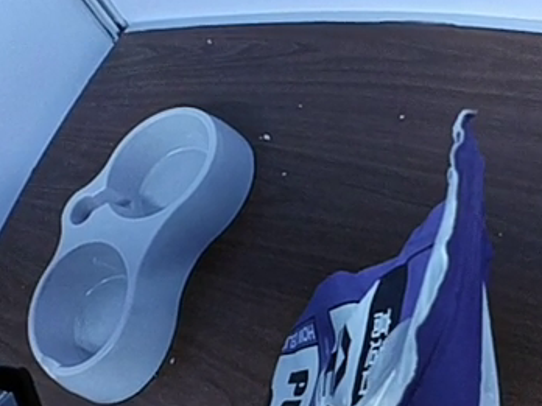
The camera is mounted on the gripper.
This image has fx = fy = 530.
* **distance from camera to pixel 86,296 (inches):** 20
* **pixel 469,36 distance to camera (inches):** 20
* **camera range to pixel 134,276 (inches):** 17
* **deeper of pixel 105,134 and pixel 193,364:** pixel 105,134
* **distance from camera to pixel 466,294 (inches):** 4
* **pixel 24,374 z-depth (inches):** 6
